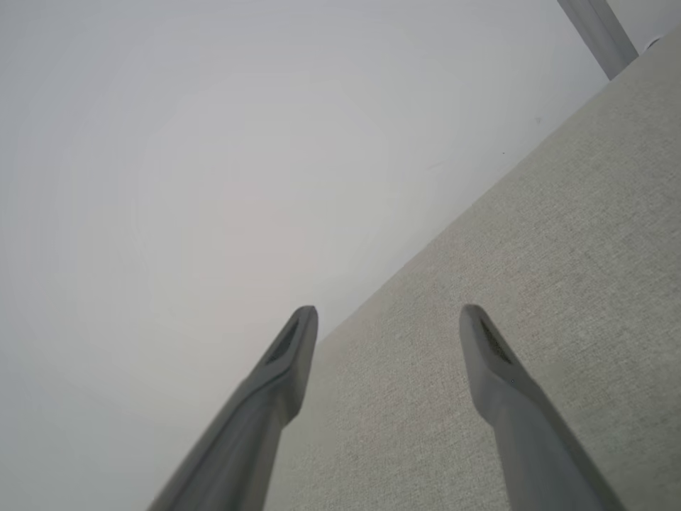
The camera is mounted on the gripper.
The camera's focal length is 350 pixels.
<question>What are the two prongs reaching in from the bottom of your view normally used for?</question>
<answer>They are used for gripping and holding objects.</answer>
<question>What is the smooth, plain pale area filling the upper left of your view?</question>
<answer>It looks like a blank wall.</answer>
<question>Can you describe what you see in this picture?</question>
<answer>Two dark gray gripper fingers point toward a speckled gray-beige surface, with a plain pale wall beyond it and a gray strip at the upper right, all seen at a tilt.</answer>
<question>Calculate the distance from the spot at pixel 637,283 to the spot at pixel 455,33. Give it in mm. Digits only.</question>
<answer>402</answer>
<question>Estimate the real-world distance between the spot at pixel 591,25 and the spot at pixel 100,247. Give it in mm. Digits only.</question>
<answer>860</answer>
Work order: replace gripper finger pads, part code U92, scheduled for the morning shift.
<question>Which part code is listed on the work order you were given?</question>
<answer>U92</answer>
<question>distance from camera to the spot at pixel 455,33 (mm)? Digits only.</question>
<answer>435</answer>
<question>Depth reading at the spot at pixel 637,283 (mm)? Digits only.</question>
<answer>173</answer>
